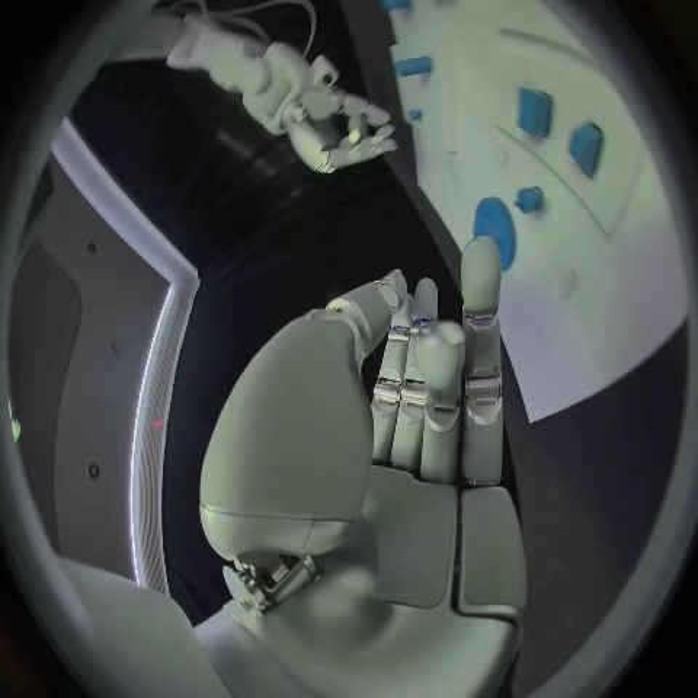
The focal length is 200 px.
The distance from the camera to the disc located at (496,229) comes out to 14cm.
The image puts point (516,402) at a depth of 19cm.
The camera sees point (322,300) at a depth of 72cm.
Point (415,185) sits 34cm from the camera.
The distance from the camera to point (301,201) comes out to 95cm.
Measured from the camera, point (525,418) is 18cm away.
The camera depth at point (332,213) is 84cm.
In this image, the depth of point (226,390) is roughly 76cm.
